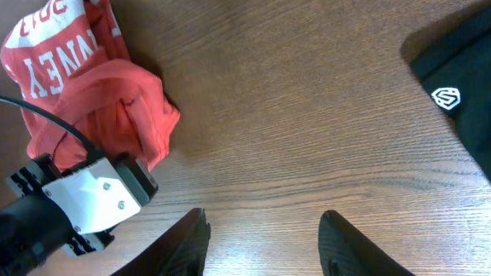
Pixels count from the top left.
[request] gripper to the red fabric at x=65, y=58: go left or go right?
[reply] Left.
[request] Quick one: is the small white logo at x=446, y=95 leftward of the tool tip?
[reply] No.
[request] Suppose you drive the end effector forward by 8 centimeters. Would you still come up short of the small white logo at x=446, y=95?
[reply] Yes.
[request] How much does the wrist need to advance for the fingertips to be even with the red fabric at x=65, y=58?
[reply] 212 millimeters.
